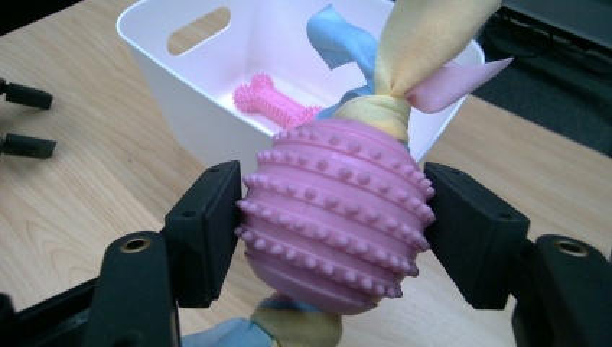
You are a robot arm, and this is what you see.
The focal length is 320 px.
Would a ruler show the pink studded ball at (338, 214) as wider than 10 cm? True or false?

False.

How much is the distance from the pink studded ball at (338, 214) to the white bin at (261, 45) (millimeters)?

361 mm.

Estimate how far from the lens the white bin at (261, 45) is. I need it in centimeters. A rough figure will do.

39 cm.

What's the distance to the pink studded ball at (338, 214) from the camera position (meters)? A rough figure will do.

0.07 m.

